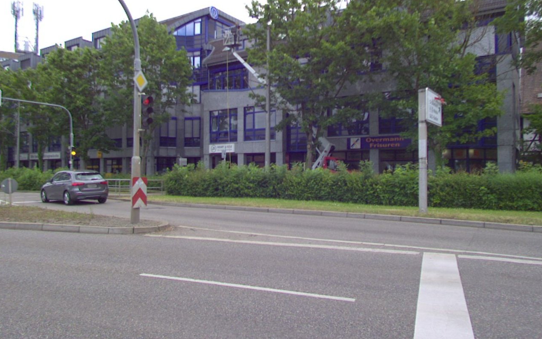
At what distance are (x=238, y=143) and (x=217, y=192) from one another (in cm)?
1282

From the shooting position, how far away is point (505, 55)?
20615 mm

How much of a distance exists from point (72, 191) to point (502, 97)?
2023 centimetres

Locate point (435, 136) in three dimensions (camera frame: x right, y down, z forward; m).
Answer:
(8.57, -1.69, 22.40)

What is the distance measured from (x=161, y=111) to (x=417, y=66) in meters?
22.6

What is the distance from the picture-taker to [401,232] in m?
9.55

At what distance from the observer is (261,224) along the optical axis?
36.9 ft

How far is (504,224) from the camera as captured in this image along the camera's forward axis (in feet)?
33.6

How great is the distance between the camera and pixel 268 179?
66.8 ft

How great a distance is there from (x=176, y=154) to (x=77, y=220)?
31561 millimetres

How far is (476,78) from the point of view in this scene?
22.3 meters

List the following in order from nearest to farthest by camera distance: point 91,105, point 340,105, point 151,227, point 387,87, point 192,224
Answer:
point 151,227 < point 192,224 < point 340,105 < point 387,87 < point 91,105

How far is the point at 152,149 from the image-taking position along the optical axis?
4096 cm

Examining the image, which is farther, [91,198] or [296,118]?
[296,118]

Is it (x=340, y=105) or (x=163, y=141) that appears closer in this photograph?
(x=340, y=105)

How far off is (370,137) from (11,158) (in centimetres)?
5100

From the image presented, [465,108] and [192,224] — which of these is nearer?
[192,224]

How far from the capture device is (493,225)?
10296mm

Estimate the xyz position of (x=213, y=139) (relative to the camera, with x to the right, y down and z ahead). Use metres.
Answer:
(-4.97, -2.56, 36.51)

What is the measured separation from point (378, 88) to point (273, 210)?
17469 mm

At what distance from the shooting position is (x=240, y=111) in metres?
34.7

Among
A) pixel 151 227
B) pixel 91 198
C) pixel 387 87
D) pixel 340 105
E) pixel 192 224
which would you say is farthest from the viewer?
pixel 387 87

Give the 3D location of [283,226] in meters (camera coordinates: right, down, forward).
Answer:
(0.30, 1.39, 10.60)
